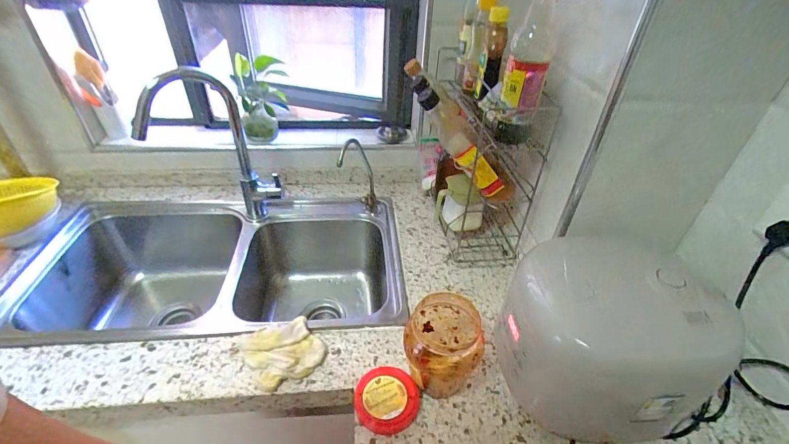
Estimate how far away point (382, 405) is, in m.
0.555
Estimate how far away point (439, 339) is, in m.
0.522
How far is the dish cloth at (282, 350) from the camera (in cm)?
62.3
